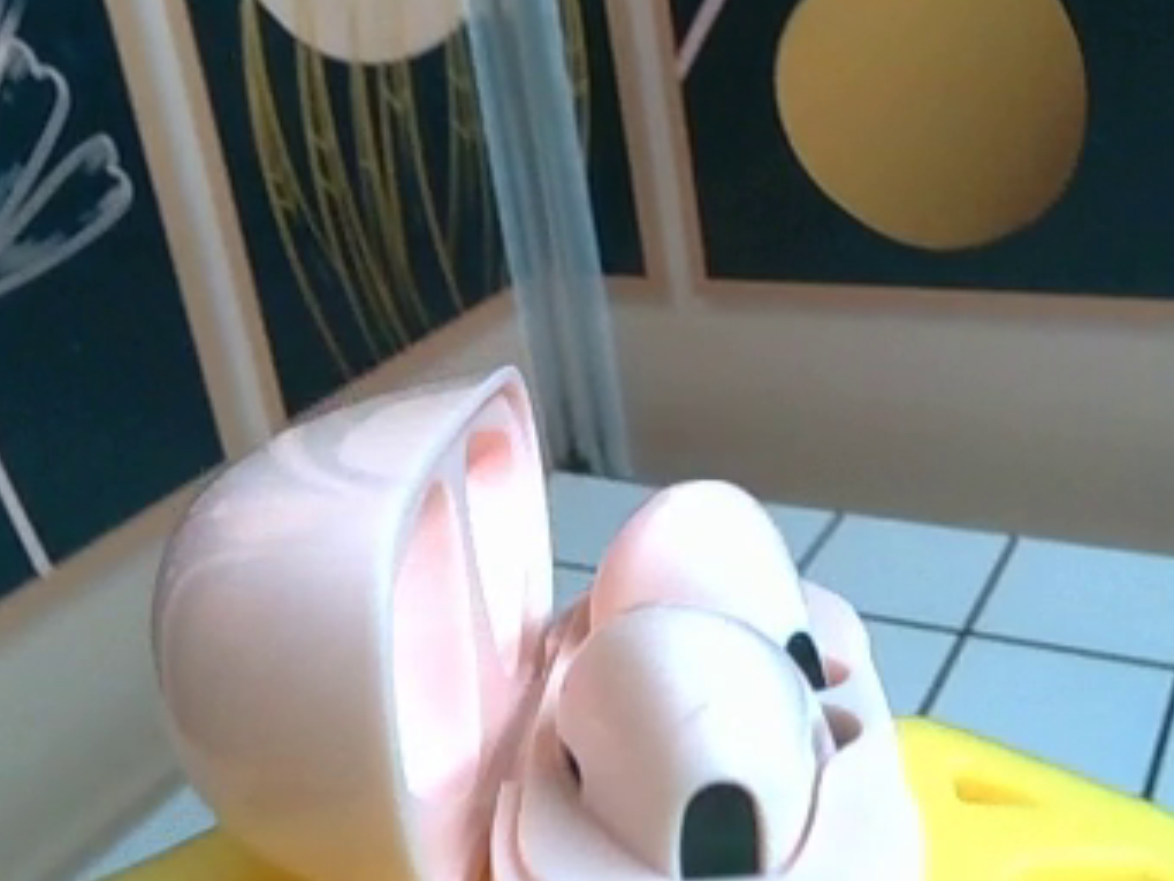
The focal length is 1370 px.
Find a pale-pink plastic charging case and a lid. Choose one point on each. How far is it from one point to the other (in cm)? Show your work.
Pale-pink plastic charging case: pixel (364, 651), depth: about 6.2 cm
Lid: pixel (357, 582), depth: about 6.3 cm
Offset across the image: about 0.3 cm
Depth offset = 6.3 - 6.2 = 0.1 cm
Straight-line distance = sqrt(offset across the image^2 + depth offset^2) = sqrt(0.3^2 + 0.1^2) = 0.3 cm
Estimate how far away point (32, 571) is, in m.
0.584
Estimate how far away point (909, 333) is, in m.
0.806
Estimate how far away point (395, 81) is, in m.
0.775
